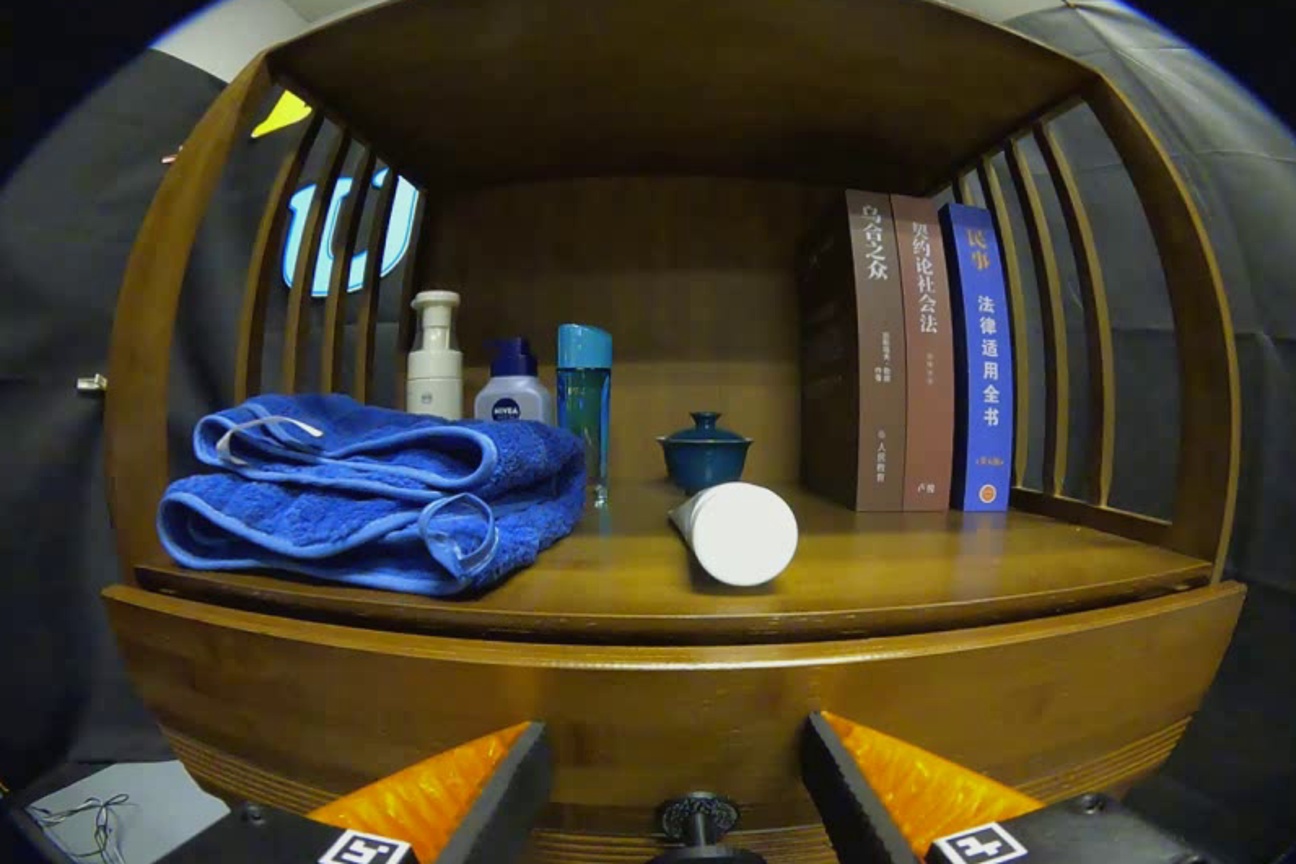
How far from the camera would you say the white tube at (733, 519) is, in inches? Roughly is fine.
7 inches, roughly.
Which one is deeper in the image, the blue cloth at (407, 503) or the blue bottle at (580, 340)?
I think the blue bottle.
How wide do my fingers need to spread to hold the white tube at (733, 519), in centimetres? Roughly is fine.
I'd estimate 4 centimetres.
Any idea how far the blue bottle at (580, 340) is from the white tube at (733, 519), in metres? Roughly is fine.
Approximately 0.23 metres.
